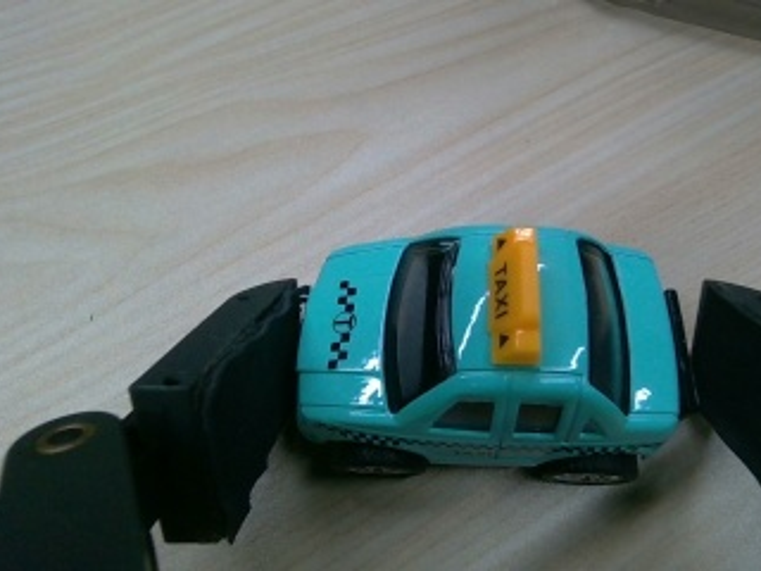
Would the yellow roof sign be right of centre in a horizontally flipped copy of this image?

no

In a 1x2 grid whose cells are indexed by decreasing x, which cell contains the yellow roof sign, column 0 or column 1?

column 0

